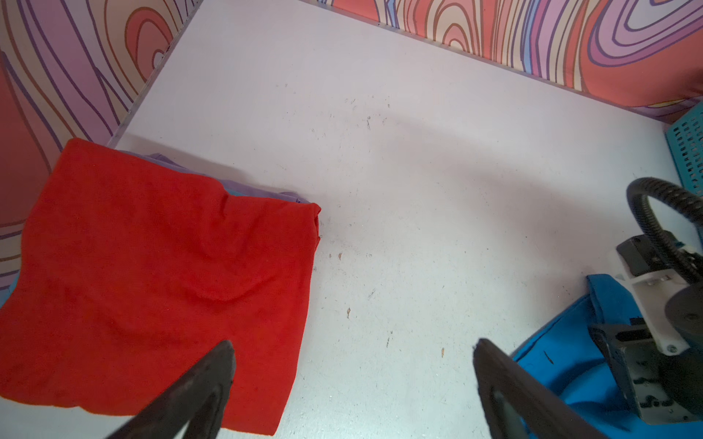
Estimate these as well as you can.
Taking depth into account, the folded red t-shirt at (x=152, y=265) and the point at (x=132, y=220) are 4.3 centimetres apart.
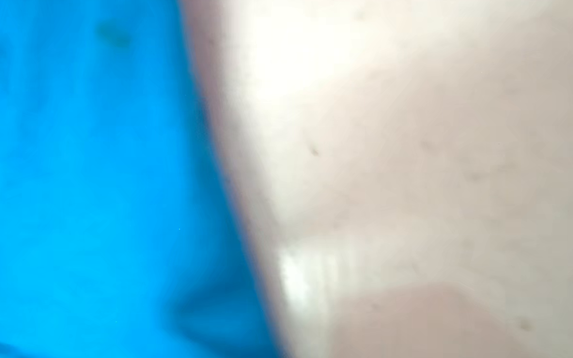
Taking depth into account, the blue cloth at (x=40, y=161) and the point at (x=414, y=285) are 11.6 centimetres apart.
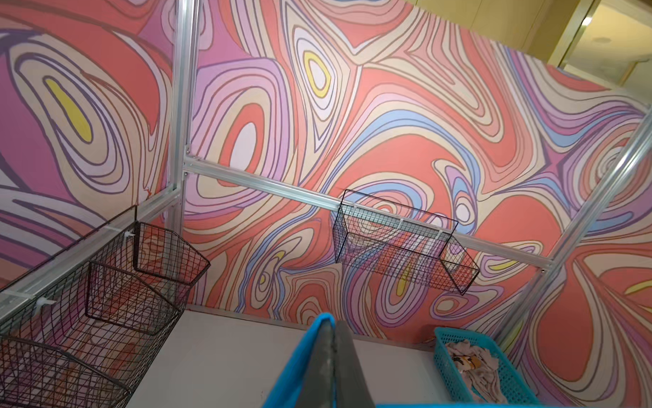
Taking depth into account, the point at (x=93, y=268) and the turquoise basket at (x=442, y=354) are 97.1 centimetres apart.
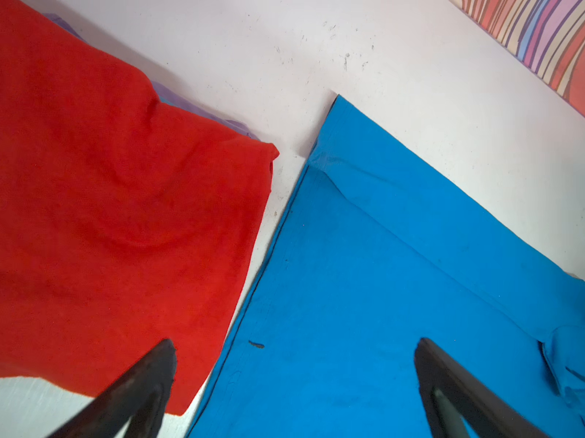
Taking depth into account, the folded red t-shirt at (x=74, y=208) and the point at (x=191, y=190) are 6.4 centimetres apart.
